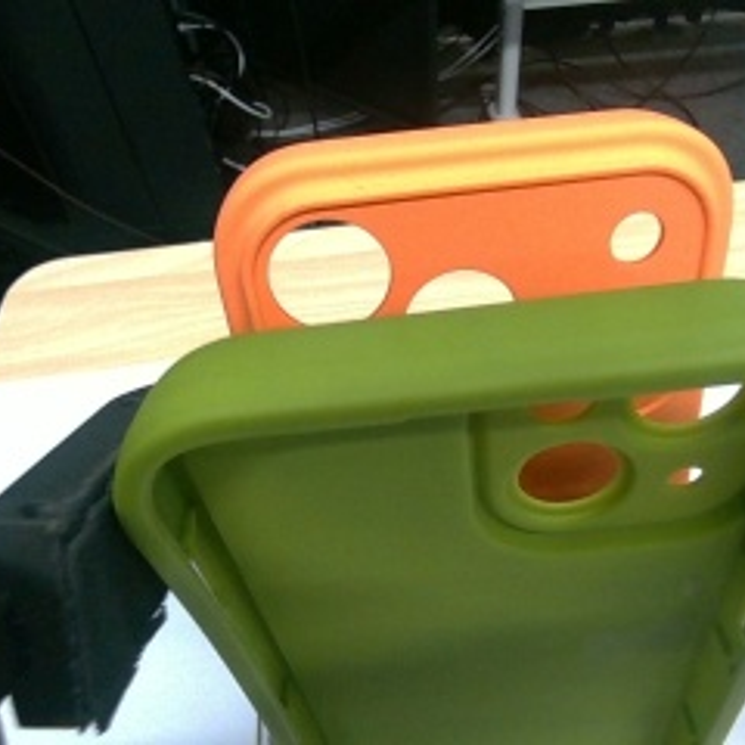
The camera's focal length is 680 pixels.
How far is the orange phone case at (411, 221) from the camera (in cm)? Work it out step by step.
Real span ~ 7.1 cm
Edges: (215, 244), (730, 185)
Apparent span = sqrt((730 - 215)**2 + (244 - 185)**2) = 518 px
Distance = focal length * real span / apparent span = 680 * 7.1 / 518 = 9.3 cm
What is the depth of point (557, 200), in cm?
8.9
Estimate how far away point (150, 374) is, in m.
0.280
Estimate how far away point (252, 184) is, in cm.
8.8
